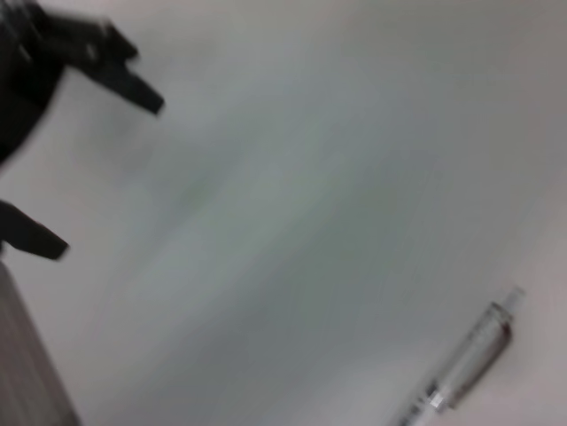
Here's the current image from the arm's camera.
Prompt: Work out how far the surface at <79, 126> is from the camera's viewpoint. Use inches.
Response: Its depth is about 15.1 in.

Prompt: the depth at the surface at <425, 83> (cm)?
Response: 28.1 cm from the camera.

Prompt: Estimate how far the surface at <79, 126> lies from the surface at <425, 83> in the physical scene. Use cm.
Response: They're about 24.3 cm apart.

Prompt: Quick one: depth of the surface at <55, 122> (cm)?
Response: Looks like 39.6 cm.

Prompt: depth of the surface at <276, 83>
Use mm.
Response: Roughly 322 mm.

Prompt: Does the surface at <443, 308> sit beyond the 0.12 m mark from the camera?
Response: yep

